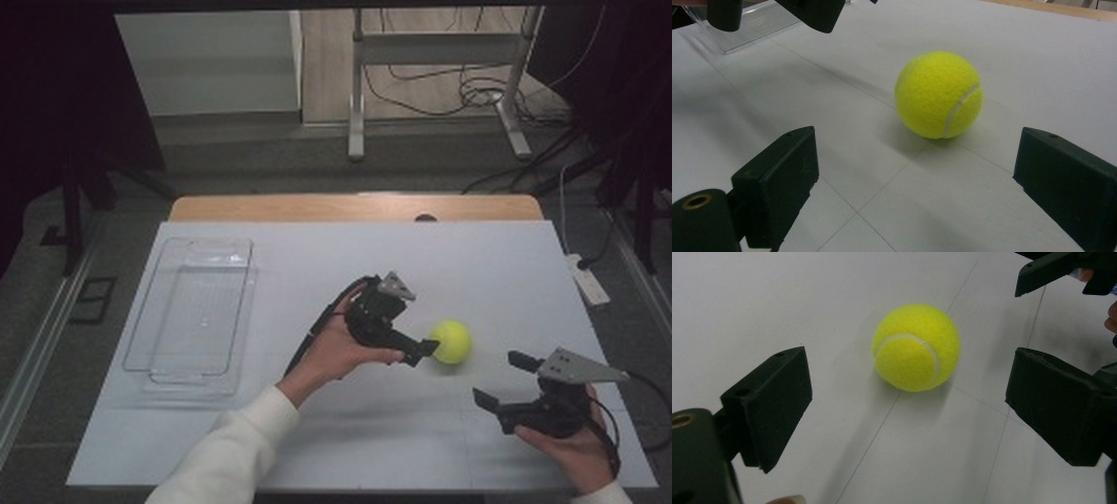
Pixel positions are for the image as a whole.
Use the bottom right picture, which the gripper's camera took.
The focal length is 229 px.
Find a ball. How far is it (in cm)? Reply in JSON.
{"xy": [916, 348], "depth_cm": 14.6}
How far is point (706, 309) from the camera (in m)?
0.201
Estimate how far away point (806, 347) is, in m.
0.201
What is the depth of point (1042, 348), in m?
0.247
